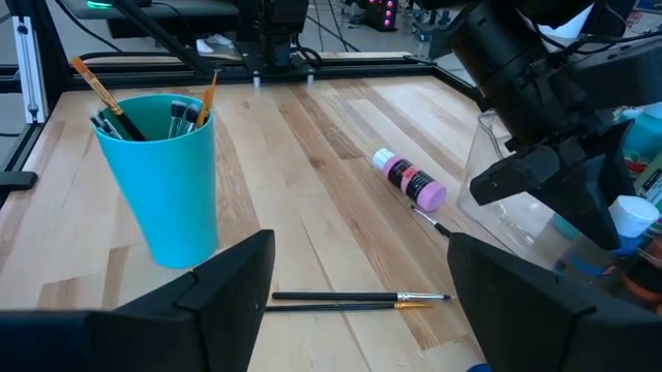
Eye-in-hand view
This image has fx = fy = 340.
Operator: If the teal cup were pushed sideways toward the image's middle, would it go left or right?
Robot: Right.
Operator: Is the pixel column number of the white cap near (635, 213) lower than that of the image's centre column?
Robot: No.
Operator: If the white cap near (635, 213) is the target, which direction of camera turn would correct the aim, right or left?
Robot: Right.
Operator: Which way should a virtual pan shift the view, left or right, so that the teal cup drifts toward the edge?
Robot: Right.
